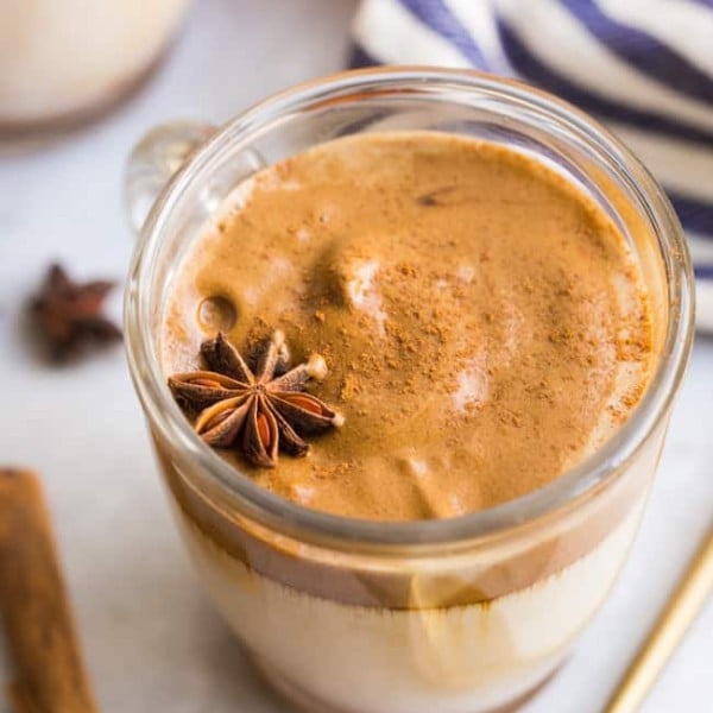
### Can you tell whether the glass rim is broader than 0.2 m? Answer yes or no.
no

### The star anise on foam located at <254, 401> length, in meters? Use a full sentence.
From one end to the other, the star anise on foam located at <254, 401> is roughly 0.027 m.

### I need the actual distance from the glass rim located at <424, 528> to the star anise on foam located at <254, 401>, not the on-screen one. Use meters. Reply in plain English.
Straight-line distance, the glass rim located at <424, 528> to the star anise on foam located at <254, 401>: 0.043 m.

